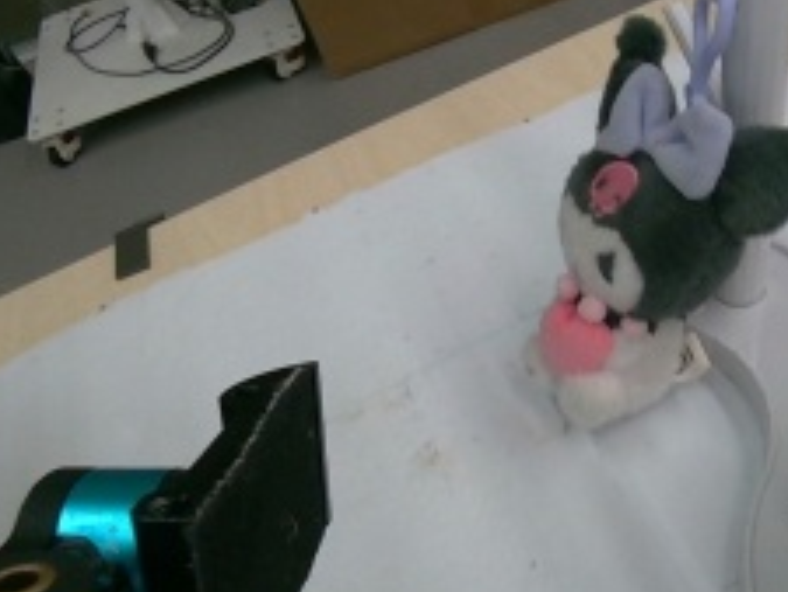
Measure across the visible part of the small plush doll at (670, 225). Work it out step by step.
True size: about 11.2 cm
Edges: (571, 423), (725, 116)
Apparent size = sqrt((725 - 571)^2 + (423 - 116)^2) = 343 px
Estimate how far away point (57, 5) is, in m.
2.13
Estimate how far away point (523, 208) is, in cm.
37.9
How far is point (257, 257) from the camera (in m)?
0.40
